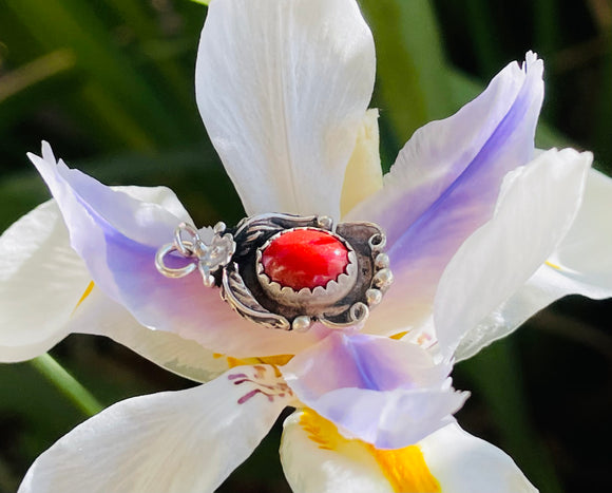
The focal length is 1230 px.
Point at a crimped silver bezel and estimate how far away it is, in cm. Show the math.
Location: (306, 292)
Edges: (257, 279), (356, 279)
Span in the image = 356 - 257 = 99 px
Actual span ≈ 1.2 cm
Depth = focal length · actual span / span in the image = 1230 · 1.2 / 99 = 14.9 cm
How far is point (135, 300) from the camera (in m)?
0.16
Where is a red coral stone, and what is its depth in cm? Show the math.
Location: (305, 259)
Edges: (262, 262), (347, 256)
Span in the image = √((347 - 262)² + (262 - 256)²) = 85 px
Actual span ≈ 1.1 cm
Depth = focal length · actual span / span in the image = 1230 · 1.1 / 85 = 15.9 cm
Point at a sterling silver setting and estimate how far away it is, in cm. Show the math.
Location: (267, 294)
Edges: (157, 256), (389, 285)
Span in the image = √((389 - 157)² + (285 - 256)²) = 234 px
Actual span ≈ 3.0 cm
Depth = focal length · actual span / span in the image = 1230 · 3.0 / 234 = 15.8 cm
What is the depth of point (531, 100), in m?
0.16
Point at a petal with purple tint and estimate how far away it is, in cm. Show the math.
Location: (135, 272)
Edges: (30, 156), (268, 355)
Span in the image = √((268 - 30)² + (355 - 156)²) = 310 px
Actual span ≈ 4.0 cm
Depth = focal length · actual span / span in the image = 1230 · 4.0 / 310 = 15.9 cm
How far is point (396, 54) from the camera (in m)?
0.21
